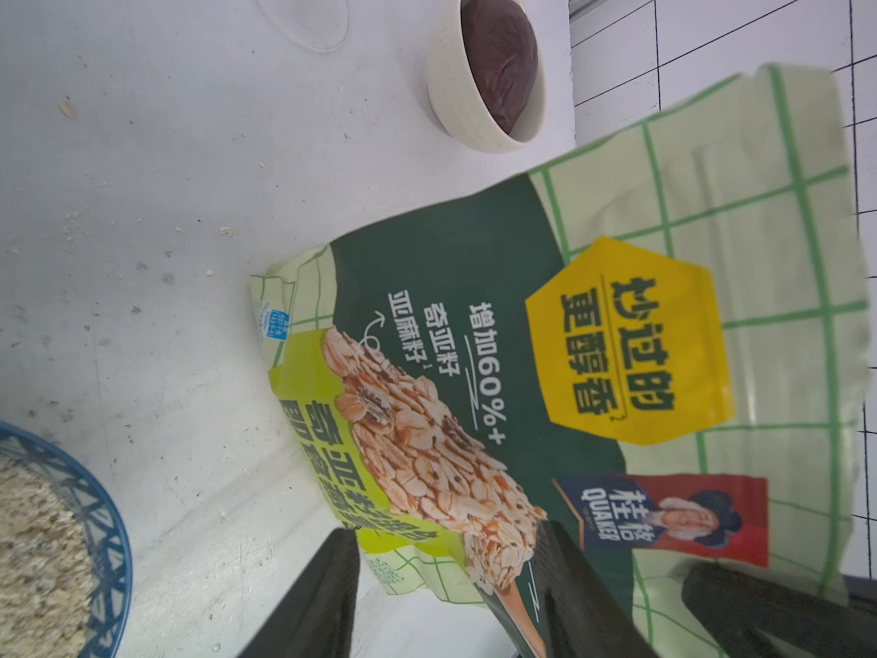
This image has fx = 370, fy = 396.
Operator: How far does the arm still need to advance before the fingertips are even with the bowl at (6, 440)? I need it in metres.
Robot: 0.016 metres from the fingertips.
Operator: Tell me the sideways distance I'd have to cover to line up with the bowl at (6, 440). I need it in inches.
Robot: 4.6 inches to the left or so.
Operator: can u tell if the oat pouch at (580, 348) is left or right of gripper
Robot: I'm going with right.
